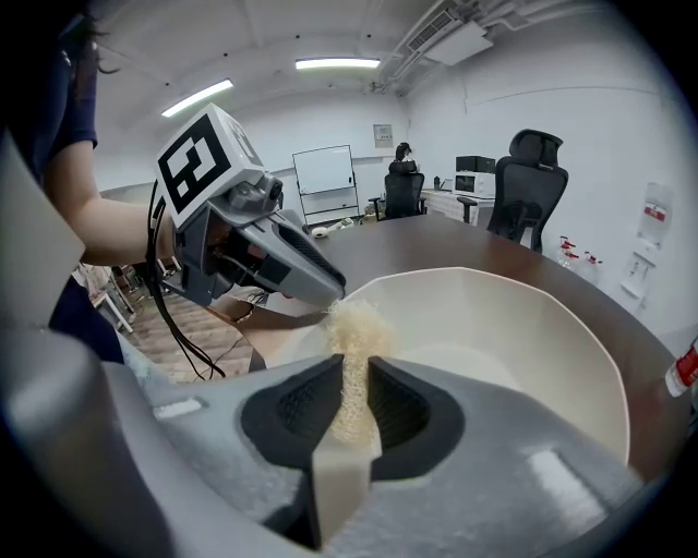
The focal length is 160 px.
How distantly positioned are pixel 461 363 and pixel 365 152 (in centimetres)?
441.5

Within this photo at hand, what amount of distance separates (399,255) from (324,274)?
352 mm

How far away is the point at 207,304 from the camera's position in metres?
0.135

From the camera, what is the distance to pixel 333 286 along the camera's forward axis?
0.145 metres

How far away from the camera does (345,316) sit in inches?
4.57

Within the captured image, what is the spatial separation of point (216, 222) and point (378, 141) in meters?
4.599

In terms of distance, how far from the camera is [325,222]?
394.5 centimetres

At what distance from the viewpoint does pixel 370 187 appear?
12.346ft

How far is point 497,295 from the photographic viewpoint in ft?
0.560

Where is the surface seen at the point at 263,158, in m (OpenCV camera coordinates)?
(-1.962, -2.588, 2.965)

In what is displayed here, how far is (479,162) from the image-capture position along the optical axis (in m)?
1.590

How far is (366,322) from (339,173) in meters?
4.008

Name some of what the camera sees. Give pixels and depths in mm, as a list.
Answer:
- scrubber (354, 328): 114 mm

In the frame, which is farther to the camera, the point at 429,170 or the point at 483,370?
the point at 429,170

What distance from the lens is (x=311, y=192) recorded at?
11.319 ft

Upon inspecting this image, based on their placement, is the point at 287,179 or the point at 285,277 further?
the point at 287,179

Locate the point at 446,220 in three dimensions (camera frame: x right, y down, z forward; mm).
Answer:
(445, -257, 697)

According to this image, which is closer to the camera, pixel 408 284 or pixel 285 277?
pixel 285 277
